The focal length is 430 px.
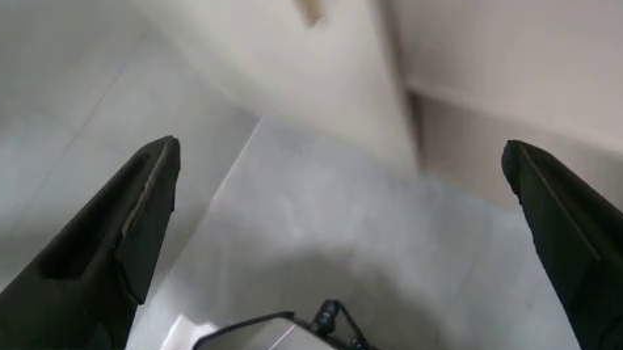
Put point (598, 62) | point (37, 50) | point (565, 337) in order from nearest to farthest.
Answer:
point (598, 62) < point (37, 50) < point (565, 337)

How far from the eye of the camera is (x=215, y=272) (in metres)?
0.948

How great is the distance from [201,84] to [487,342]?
63.1 cm

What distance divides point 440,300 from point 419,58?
55.1cm

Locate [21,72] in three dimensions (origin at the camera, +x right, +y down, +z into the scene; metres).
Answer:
(-0.330, -0.117, 0.483)

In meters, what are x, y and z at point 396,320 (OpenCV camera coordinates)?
(0.152, 0.259, 0.772)

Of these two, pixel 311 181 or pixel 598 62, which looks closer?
pixel 598 62

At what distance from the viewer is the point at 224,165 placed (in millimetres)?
942

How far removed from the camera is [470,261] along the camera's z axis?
750 millimetres

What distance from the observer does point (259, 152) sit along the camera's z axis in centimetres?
96.7

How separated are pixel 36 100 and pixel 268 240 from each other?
20.44 inches

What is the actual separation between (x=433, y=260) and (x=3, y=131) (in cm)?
67.9

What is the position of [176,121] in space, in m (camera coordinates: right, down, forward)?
(-0.222, -0.089, 0.705)

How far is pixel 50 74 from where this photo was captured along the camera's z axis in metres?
0.507

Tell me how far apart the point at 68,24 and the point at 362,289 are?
2.061 ft

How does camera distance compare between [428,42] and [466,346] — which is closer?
[428,42]

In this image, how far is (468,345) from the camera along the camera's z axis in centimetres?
72.0

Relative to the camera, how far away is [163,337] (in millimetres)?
973

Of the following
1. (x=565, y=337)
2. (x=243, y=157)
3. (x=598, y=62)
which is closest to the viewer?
(x=598, y=62)

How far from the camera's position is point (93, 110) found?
22.65 inches

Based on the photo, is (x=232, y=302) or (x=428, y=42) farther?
(x=232, y=302)

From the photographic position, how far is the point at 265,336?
63.1cm

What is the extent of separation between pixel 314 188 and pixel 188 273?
13.88 inches
